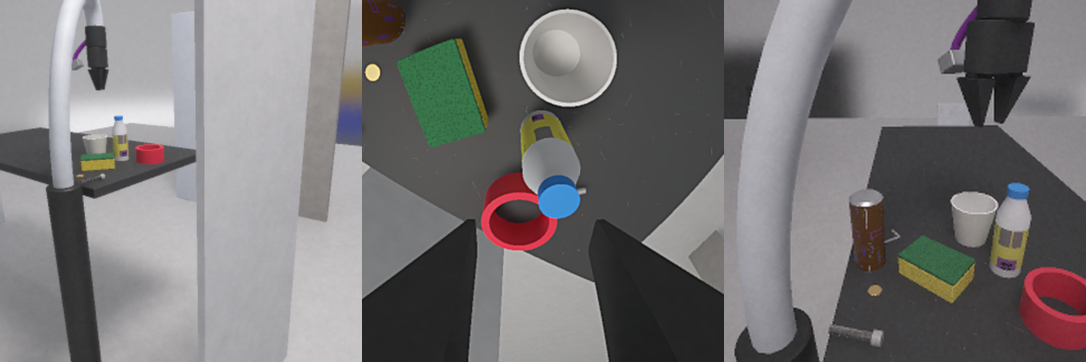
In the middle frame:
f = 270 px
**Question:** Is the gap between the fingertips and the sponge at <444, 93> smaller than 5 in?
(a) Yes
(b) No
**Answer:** b

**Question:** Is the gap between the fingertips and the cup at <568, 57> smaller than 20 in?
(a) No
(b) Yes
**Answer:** b

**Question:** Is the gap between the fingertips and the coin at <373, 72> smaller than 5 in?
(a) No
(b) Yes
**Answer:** a

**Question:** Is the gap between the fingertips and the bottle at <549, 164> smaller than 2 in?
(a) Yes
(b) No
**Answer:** b

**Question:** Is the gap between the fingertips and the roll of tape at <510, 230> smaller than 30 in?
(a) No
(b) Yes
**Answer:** b

